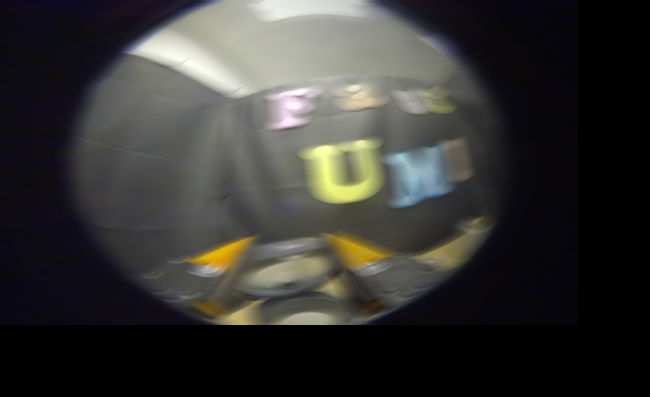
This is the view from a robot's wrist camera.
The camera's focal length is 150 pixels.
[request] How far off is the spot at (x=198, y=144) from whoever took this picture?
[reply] 72.4 centimetres or so.
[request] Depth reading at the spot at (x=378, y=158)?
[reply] I'd estimate 64.0 centimetres.
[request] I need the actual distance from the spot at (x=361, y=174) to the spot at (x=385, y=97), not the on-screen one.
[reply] Close to 62.3 centimetres.
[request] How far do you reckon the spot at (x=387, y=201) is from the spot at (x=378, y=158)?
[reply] Best guess: 24.9 centimetres.
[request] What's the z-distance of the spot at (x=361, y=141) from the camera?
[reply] Looks like 68.8 centimetres.
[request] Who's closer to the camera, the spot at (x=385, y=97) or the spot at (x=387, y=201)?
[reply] Closer: the spot at (x=387, y=201)
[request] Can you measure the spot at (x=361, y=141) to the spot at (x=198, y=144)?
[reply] Just about 92.0 centimetres.
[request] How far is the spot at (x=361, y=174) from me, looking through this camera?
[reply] 65.2 centimetres.
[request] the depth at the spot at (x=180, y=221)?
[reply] It's about 49.1 centimetres away.
